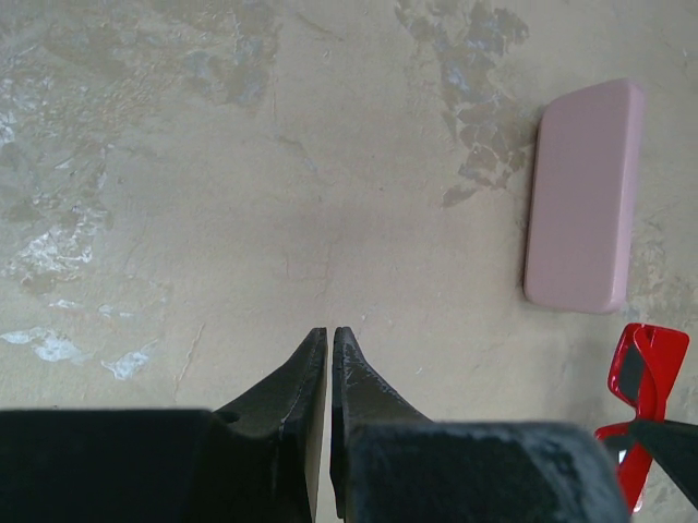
How far does the surface at 572,326 lie from the point of view of this shot? A rough figure will do.
Answer: about 38cm
Measure how far the surface at 283,240 and the surface at 82,197 are from each other. A rough figure will do.
Answer: about 11cm
What's the distance to the surface at 609,418 from the camera position? A rough figure will do.
Answer: about 40cm
What distance is the surface at 321,26 from the camera at? A rough figure will do.
Answer: about 28cm
Tell me if the surface at 313,386 is nearer to the camera than 6.3cm. (yes/no)
Answer: no
